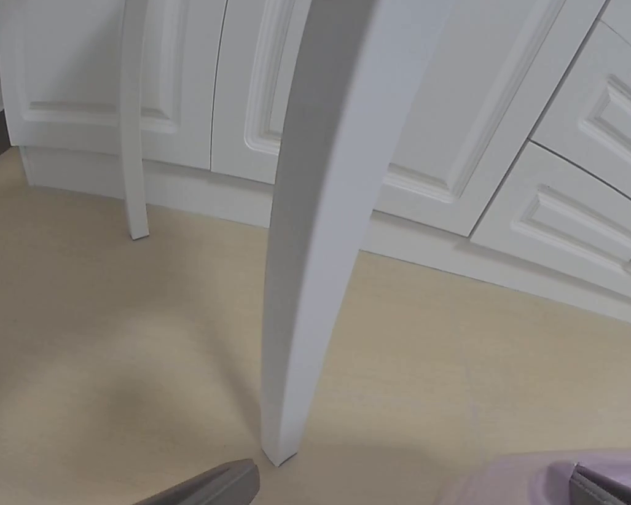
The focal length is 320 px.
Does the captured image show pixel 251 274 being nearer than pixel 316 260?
No

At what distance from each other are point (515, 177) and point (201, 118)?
17.09 inches

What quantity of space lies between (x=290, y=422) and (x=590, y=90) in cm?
49.8

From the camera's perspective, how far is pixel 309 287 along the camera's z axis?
11.5cm

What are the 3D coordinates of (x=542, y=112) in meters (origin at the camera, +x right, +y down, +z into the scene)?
(0.278, -0.197, 0.334)

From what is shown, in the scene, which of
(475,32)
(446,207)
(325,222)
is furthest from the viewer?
(446,207)

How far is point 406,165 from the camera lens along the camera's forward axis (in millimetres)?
423

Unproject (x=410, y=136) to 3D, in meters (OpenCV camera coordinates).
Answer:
(0.116, -0.154, 0.397)

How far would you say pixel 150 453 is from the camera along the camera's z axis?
251 millimetres

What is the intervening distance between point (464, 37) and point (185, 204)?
456 mm

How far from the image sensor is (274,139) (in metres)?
0.429

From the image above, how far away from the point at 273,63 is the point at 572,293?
668 mm

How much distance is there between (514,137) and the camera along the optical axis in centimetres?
36.2

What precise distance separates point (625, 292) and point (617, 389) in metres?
0.229

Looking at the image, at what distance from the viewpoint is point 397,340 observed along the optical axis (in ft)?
1.315

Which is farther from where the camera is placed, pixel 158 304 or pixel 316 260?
pixel 158 304

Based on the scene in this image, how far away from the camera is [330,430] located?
294mm

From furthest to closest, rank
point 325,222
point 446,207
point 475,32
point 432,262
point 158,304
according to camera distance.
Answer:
point 432,262
point 446,207
point 158,304
point 475,32
point 325,222

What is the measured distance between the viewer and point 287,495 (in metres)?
0.239

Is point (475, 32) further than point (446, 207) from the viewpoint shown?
No

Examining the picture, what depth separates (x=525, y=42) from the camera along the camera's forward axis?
0.291 meters

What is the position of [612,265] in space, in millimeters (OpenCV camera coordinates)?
(558, 0, 441)

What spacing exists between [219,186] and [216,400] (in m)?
0.313
